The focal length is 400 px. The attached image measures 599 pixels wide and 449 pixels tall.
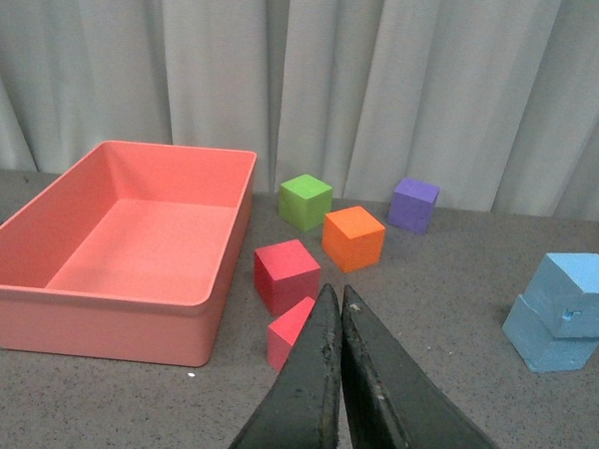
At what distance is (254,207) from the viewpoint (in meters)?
0.68

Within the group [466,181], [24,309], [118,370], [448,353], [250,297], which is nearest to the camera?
[24,309]

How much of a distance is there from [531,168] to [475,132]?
0.13 m

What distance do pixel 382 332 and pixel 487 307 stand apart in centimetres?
48.9

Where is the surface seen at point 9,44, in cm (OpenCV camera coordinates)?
(-46.2, -28.8, 62.6)

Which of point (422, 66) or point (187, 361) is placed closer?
point (187, 361)

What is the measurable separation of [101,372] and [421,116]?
56.6cm

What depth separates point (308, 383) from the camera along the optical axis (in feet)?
0.22

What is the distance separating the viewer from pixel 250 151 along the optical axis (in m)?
0.68

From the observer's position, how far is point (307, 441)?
0.184ft

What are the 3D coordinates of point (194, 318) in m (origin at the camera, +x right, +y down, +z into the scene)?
(-0.093, 0.083, 0.349)

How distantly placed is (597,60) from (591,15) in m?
0.06

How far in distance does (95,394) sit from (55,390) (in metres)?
0.04

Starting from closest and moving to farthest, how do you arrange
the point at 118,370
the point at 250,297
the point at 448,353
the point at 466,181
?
the point at 118,370 < the point at 448,353 < the point at 250,297 < the point at 466,181

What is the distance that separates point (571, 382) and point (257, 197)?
0.51 meters

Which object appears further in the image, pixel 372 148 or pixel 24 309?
pixel 372 148

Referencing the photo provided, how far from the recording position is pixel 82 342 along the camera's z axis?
382 millimetres

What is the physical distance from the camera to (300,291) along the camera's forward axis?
0.46 meters

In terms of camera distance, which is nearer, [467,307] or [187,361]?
[187,361]

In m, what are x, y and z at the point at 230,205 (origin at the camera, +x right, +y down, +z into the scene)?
(-0.116, -0.032, 0.664)

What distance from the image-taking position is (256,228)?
2.042 ft

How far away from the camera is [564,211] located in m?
0.72

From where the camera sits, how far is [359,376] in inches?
2.95
